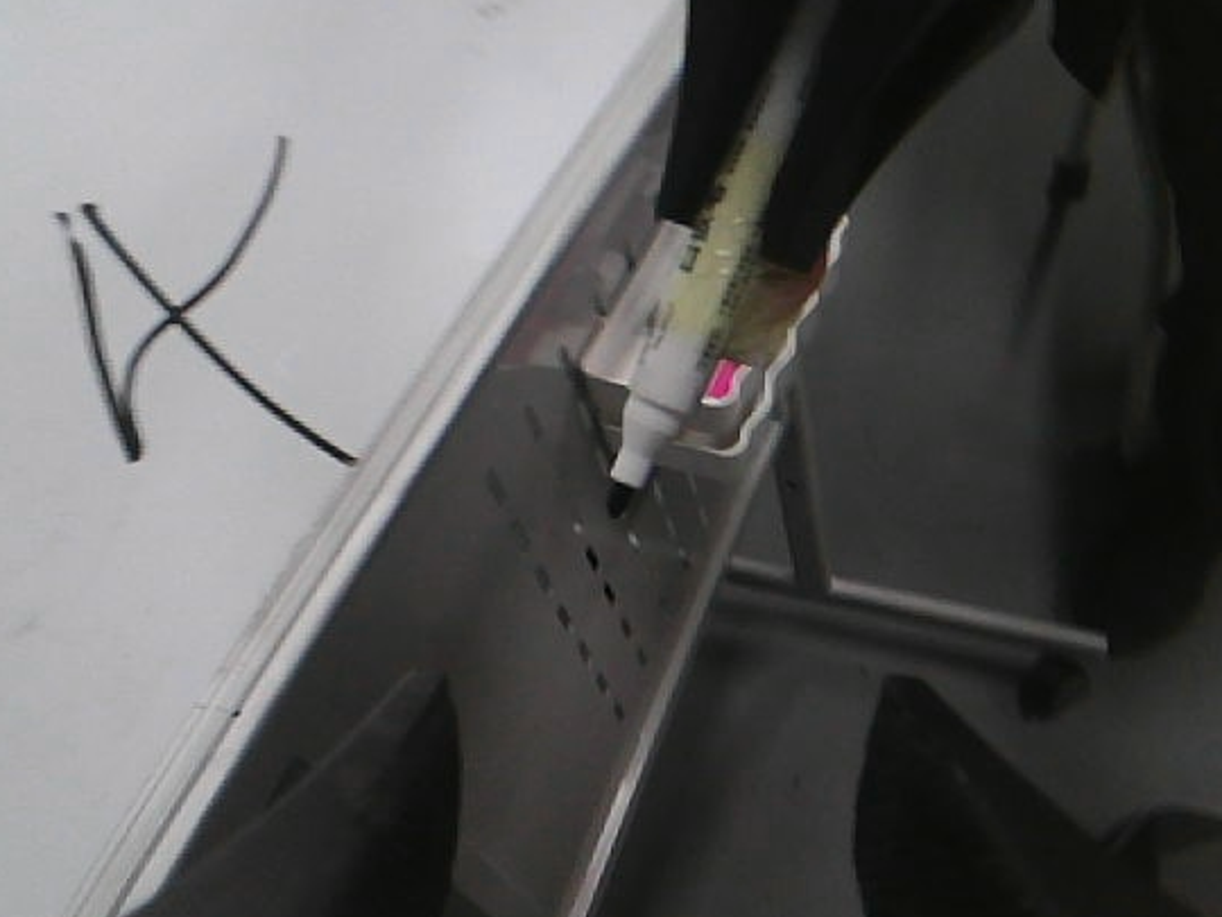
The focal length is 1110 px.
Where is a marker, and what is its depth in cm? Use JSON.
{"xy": [718, 263], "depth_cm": 21.3}
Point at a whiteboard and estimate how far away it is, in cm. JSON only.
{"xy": [130, 78], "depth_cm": 35.6}
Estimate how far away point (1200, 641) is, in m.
1.162
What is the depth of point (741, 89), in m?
0.213
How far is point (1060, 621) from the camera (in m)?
1.193
